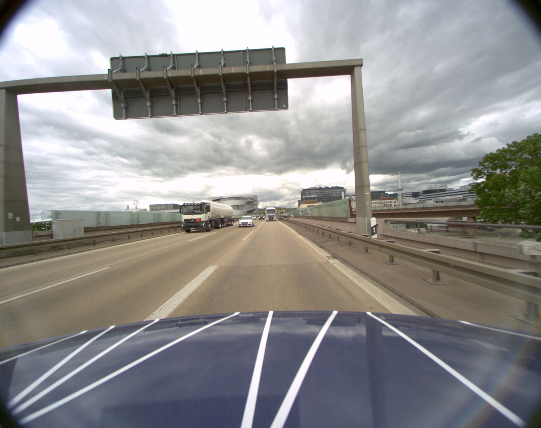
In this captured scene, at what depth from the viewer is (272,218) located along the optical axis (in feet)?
153

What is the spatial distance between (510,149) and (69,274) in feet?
133

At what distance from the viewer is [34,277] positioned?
19.2ft

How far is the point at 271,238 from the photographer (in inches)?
512

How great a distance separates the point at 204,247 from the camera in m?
10.4

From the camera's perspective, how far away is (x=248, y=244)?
35.1ft

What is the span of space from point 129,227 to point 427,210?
9069 cm

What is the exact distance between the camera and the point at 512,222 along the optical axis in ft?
79.7

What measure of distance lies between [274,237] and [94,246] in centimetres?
1044

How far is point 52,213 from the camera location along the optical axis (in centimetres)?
973

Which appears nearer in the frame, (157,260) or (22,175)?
(157,260)

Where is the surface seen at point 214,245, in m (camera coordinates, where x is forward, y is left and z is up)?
(10.64, 3.20, -1.65)

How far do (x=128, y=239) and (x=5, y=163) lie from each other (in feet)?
22.4

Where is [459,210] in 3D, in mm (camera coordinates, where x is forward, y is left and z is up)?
(65946, -65076, 1962)

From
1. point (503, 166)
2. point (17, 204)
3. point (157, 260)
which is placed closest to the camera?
point (157, 260)

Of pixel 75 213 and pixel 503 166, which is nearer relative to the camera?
pixel 75 213

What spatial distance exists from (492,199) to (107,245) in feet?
125

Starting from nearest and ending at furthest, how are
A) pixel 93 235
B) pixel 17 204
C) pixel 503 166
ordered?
pixel 17 204 → pixel 93 235 → pixel 503 166

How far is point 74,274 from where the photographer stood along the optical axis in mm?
5980

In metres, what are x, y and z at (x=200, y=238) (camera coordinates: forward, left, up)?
(14.13, 5.33, -1.66)

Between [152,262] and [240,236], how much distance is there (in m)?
8.04

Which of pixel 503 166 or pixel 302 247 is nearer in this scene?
pixel 302 247

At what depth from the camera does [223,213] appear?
24.8 meters
